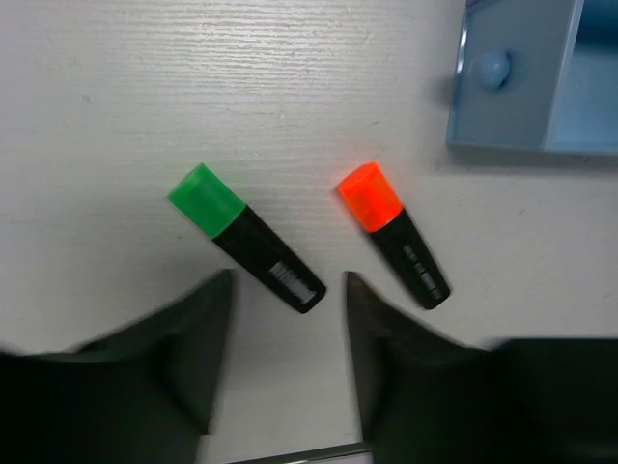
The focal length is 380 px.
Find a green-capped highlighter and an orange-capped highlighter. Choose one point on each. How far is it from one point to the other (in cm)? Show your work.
Green-capped highlighter: pixel (203, 197), depth ≈ 19.5 cm
Orange-capped highlighter: pixel (370, 197), depth ≈ 21.2 cm
Difference in the image plane ≈ 8.9 cm
Depth difference = 21.2 - 19.5 = 1.7 cm
Total distance = sqrt(difference in the image plane^2 + depth difference^2) = sqrt(8.9^2 + 1.7^2) = 9.1 cm
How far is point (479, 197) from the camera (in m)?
0.244
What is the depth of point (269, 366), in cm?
24.6
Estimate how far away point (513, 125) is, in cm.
17.7
